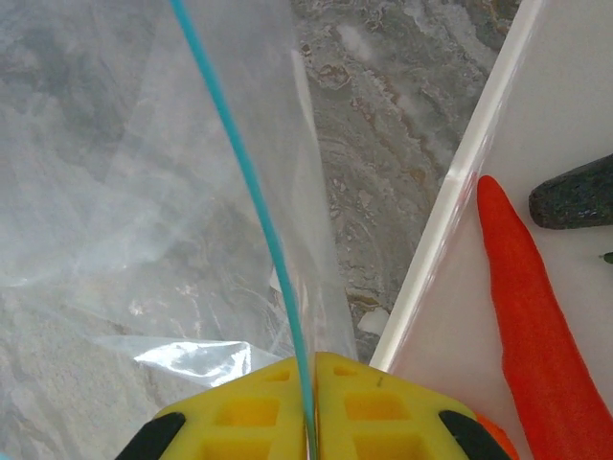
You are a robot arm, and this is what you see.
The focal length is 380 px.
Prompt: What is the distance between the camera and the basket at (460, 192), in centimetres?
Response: 13.6

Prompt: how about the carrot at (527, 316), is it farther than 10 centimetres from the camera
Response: Yes.

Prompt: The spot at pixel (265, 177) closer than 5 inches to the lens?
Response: No.

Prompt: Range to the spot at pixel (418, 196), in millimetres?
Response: 219

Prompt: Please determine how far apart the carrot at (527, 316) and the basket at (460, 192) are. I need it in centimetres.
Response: 8.2

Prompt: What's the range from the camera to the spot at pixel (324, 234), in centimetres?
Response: 23.6

